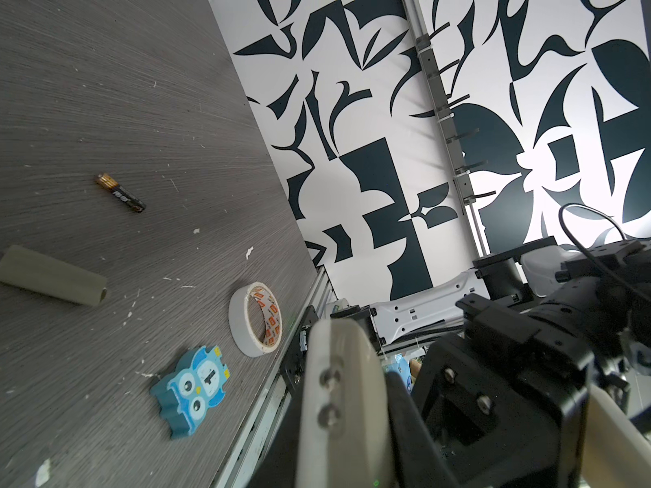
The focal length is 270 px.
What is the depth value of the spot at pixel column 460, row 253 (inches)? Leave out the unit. 29.0
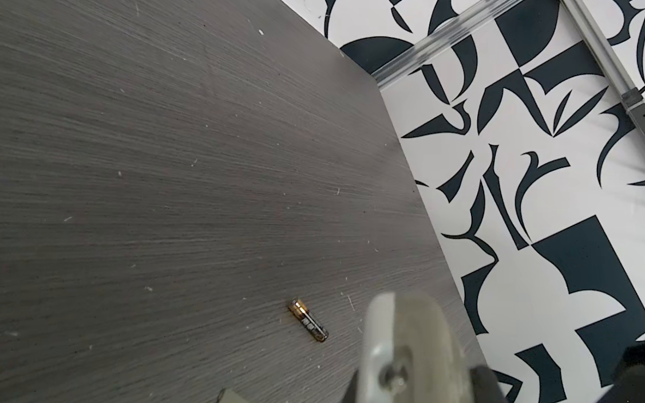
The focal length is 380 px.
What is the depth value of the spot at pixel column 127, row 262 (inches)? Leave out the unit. 10.1
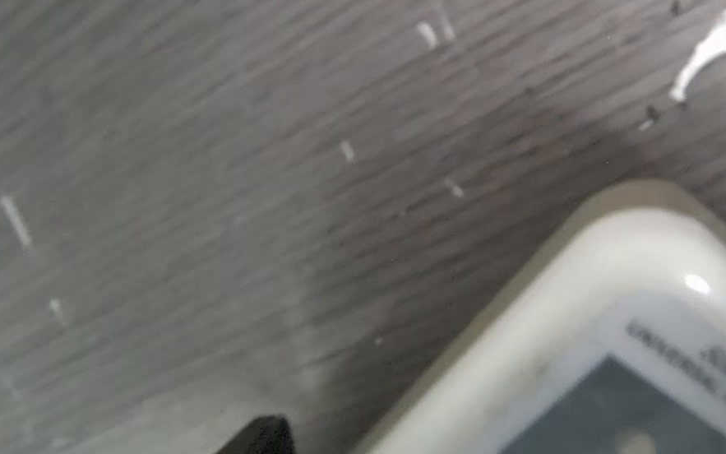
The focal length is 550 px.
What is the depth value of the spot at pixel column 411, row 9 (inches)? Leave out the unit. 2.7
